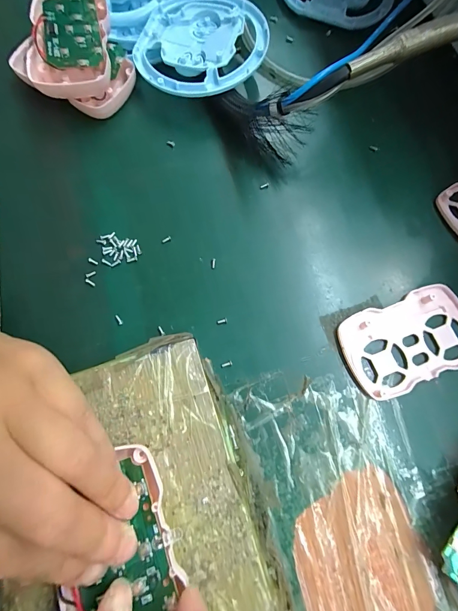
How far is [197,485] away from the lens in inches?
7.08

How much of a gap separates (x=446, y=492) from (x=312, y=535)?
0.083 m

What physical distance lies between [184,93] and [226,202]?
0.089 m

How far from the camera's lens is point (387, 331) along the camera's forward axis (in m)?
0.219

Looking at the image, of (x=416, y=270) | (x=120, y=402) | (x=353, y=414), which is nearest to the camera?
(x=120, y=402)

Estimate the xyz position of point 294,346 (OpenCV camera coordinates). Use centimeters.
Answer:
(4.3, 2.5, 22.0)

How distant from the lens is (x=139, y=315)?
0.724 ft

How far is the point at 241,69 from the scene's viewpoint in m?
0.237

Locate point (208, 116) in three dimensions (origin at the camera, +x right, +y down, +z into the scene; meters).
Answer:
(-0.015, -0.147, 0.248)

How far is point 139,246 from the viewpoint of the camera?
0.755 feet

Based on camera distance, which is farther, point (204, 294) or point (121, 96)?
point (121, 96)

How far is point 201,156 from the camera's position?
0.251 m

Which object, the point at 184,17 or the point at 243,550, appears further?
the point at 184,17

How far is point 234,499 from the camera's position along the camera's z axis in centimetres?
17.8

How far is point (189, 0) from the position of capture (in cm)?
26.2

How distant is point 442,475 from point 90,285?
0.247 metres

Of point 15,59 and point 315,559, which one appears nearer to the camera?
point 315,559

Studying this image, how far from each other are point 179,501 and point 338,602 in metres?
0.103

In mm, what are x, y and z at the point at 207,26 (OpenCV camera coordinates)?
(-18, -232, 260)

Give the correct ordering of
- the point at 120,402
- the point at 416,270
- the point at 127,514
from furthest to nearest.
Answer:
1. the point at 416,270
2. the point at 120,402
3. the point at 127,514

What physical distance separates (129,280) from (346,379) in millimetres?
155

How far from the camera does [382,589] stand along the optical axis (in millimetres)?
192

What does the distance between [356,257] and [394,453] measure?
0.128m
